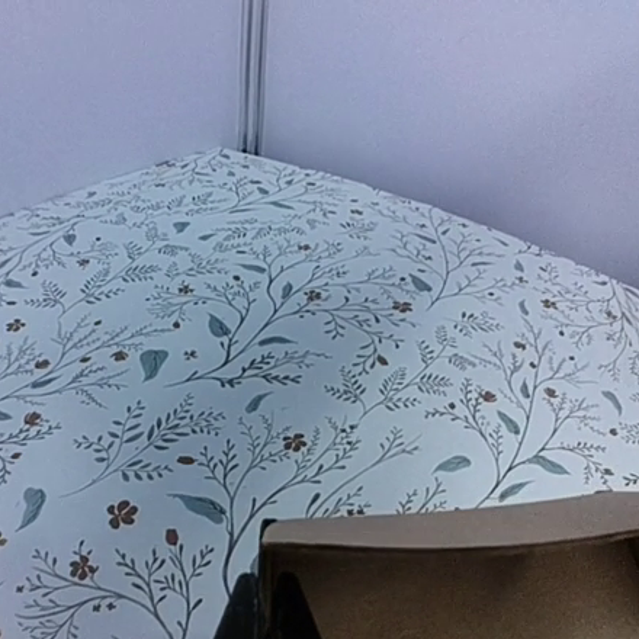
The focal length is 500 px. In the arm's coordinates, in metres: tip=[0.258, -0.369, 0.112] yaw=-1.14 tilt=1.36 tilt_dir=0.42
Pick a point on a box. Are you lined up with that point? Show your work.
Box: at (546, 599)
Going straight down, the gripper lands at: (267, 596)
Error right in the picture ≈ 0.071 m
Error up in the picture ≈ -0.002 m
Picture right, in the arm's axes = (cos(yaw), sin(yaw)) = (cos(-1.14), sin(-1.14)) = (0.418, -0.909)
Picture up, in the arm's axes = (-sin(yaw), cos(yaw)) = (0.909, 0.418)
Move = error right × picture right + error up × picture up = 0.071 × (0.418, -0.909) + (-0.002) × (0.909, 0.418) = (0.028, -0.065) m
Target = tip + move = (0.258, -0.369) + (0.028, -0.065) = (0.286, -0.434) m
Distance to move = √(0.028² + (-0.065)²) = 0.071 m
Lined up (within 0.02 m)? 0.071 ≥ 0.02, so no
